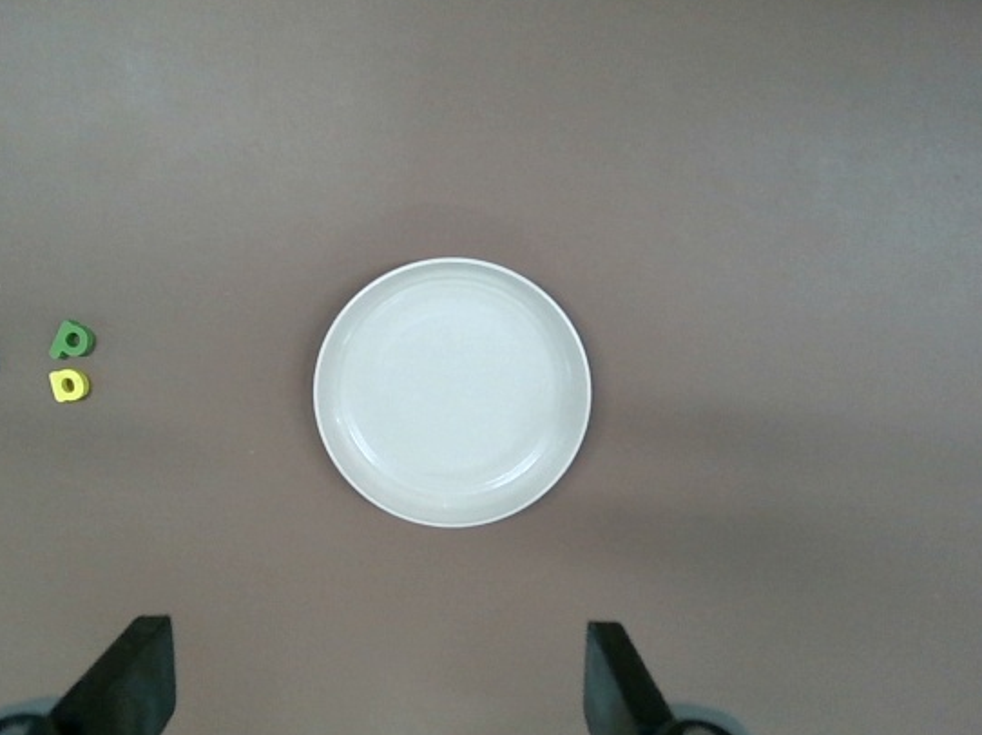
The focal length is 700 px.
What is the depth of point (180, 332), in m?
0.527
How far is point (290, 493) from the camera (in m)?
0.551
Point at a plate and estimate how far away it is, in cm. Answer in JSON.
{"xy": [453, 388], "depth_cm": 52.3}
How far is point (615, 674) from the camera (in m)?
0.124
